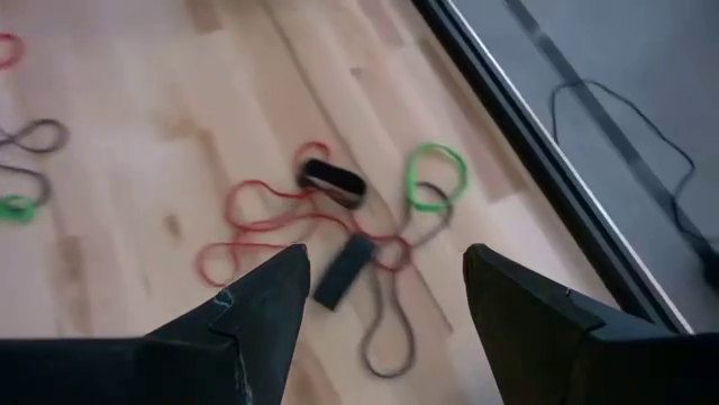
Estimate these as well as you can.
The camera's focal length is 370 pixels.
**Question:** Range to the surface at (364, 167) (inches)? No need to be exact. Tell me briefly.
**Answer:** The depth of the surface at (364, 167) is 12 in.

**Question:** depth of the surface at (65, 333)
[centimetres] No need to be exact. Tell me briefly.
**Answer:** The depth of the surface at (65, 333) is 23 cm.

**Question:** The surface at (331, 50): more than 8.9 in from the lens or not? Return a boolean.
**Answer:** True

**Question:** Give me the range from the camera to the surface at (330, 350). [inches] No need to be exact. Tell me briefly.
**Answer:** Along the camera's viewing axis, the surface at (330, 350) is 10 in out.

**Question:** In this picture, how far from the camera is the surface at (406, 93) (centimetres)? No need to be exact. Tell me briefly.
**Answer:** From the lens, the surface at (406, 93) is about 33 cm away.

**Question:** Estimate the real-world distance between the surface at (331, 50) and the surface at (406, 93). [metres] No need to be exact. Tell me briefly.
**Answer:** The distance from the surface at (331, 50) to the surface at (406, 93) is 0.08 m.

